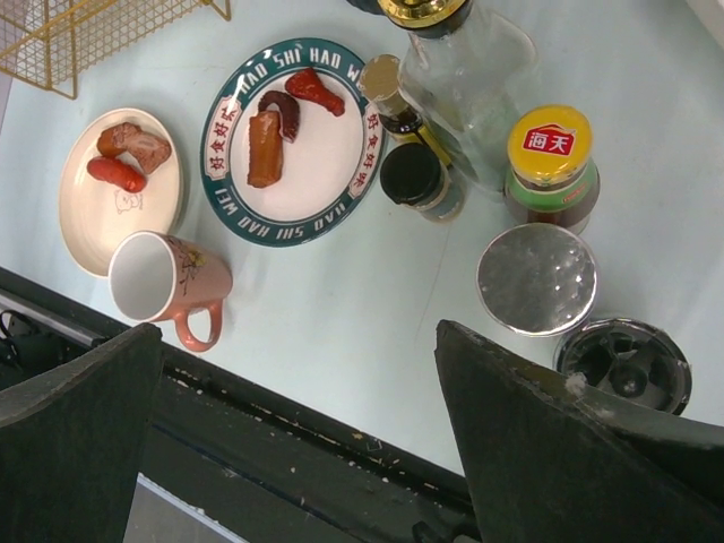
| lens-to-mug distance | 41.9 centimeters. |
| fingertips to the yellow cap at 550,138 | 14.1 centimeters. |
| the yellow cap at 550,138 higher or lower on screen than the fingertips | Higher. |
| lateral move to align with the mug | 10.2 centimeters left. |
